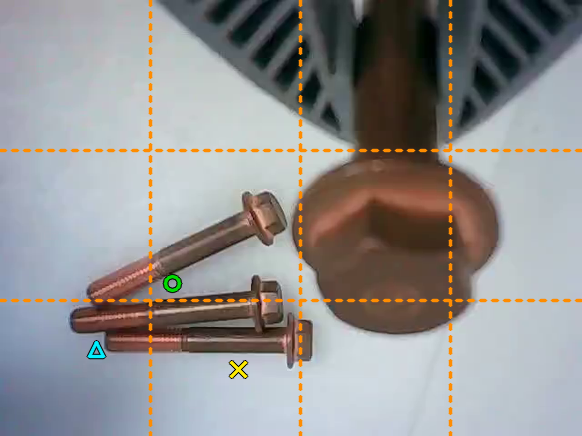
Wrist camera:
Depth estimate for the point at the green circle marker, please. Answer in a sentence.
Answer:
I'd estimate 30.2 cm.
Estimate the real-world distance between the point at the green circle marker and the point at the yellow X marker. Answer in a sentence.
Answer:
I get 7.7 cm.
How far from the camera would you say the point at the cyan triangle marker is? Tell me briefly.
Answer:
Estimated at 29.5 cm.
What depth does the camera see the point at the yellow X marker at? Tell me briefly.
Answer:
28.9 cm or so.
